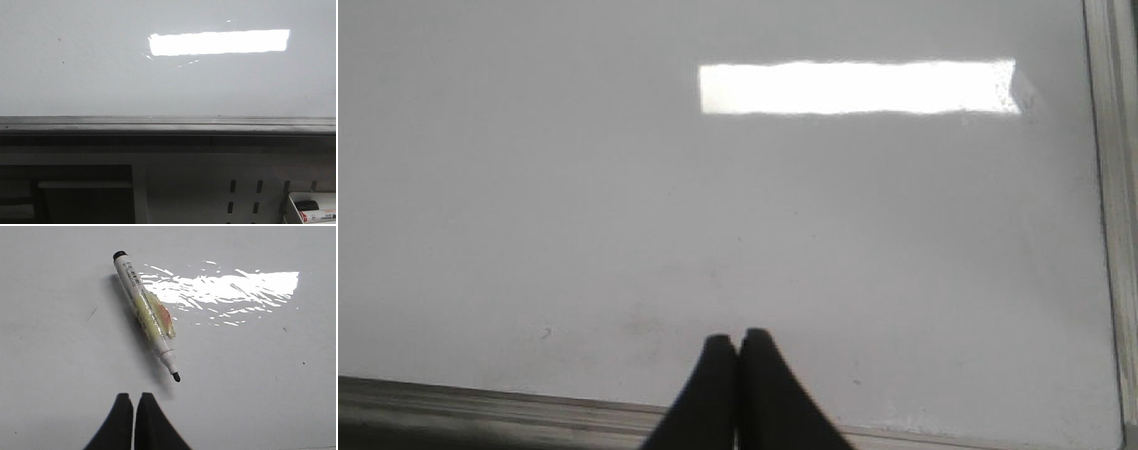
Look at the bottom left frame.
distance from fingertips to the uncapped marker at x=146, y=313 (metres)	0.153
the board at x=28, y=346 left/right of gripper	left
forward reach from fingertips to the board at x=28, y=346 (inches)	6.1
